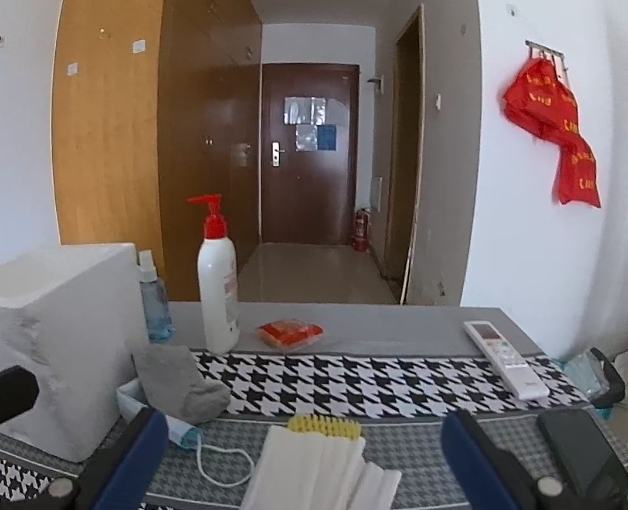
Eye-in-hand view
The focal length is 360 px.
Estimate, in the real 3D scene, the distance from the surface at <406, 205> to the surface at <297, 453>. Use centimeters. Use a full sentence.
The surface at <406, 205> and the surface at <297, 453> sit about 271 cm from each other.
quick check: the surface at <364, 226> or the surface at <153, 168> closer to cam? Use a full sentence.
Between the surface at <364, 226> and the surface at <153, 168>, the one closer to the camera is the surface at <153, 168>.
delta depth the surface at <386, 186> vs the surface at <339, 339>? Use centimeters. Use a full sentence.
From the camera, the surface at <386, 186> is more distant than the surface at <339, 339> by 249 cm.
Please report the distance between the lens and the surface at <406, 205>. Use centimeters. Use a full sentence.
The photo places the surface at <406, 205> at a depth of 280 cm.
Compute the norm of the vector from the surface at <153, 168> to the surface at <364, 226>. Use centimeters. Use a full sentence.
A straight line from the surface at <153, 168> to the surface at <364, 226> would be 269 cm long.
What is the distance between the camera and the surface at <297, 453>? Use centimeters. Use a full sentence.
The estimated depth of the surface at <297, 453> from the camera is 26 cm.
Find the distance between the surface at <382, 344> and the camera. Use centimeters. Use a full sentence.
The surface at <382, 344> sits 48 cm from the camera.
